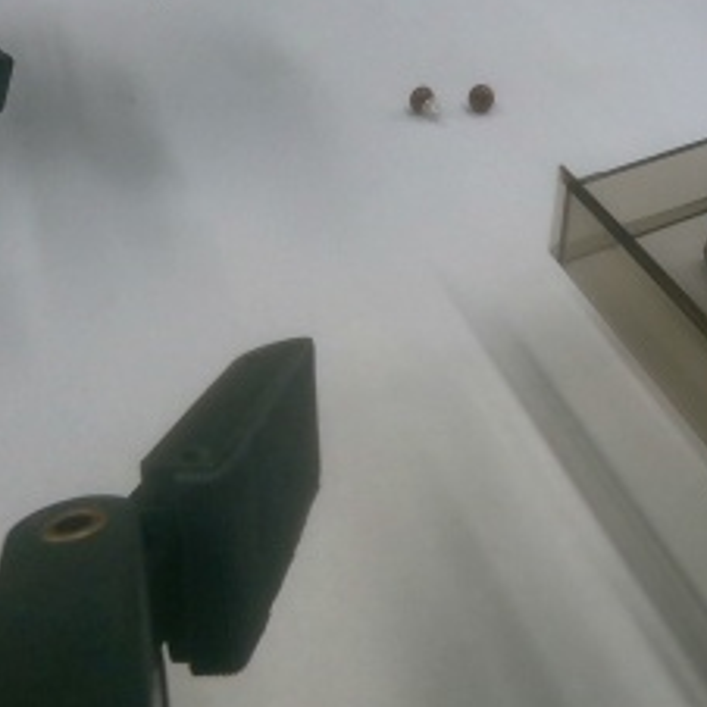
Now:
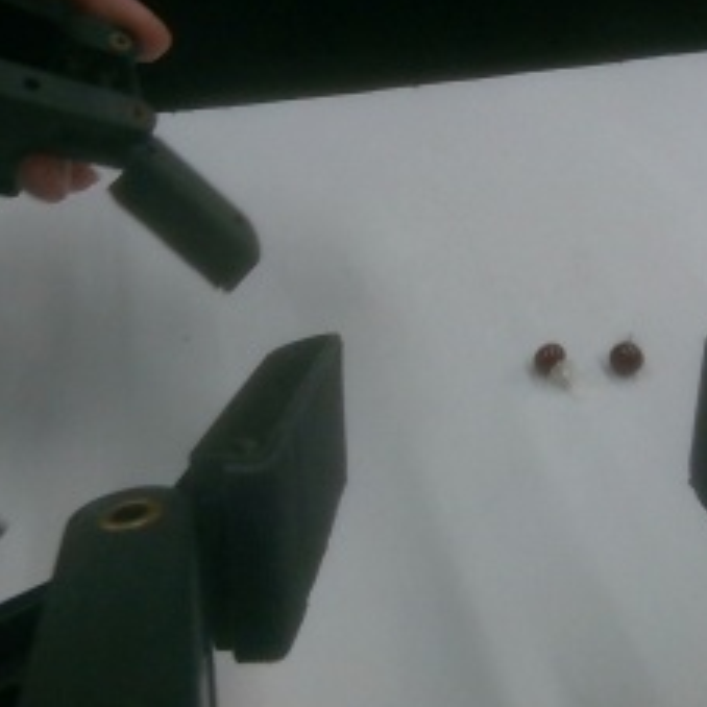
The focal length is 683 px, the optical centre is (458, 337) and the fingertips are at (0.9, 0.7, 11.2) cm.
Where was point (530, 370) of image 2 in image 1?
[407, 109]
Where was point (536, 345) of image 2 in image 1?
[410, 87]
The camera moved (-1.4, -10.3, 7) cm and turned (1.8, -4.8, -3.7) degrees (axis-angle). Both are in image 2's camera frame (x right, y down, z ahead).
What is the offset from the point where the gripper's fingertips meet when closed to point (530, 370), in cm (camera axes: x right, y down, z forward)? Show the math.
Same point in image 1: (407, 109)
Lens distortion: small
Without the rotation = (407, 109) rotated by (-1.8, 4.8, 3.7) degrees = (478, 132)
Disparity in y = 132 - 370 = -238 px
Pixels from centre = 132 - 337 = -205 px
Depth = (focal length * move down - pixels from centre * move ahead) / disparity = (683 * (-10.3) - (-205) * 7) / (-238) = (-7034.9 - (-1435)) / (-238) = -5599.9 / (-238) = 23.5 cm
Right of the camera = (x - centre x) * depth / focal length = (530 - 458) * 23.5 / 683 = 2.5 cm
Down from the camera = (y - centre y) * depth / focal length = (370 - 337) * 23.5 / 683 = 1.1 cm
From the fingertips = (right, down, depth) - fingertips = (2.5, 1.1, 23.5) - (0.9, 0.7, 11.2) = (1.6, 0.4, 12.3) cm
Would the fingertips close on that exact spot? no
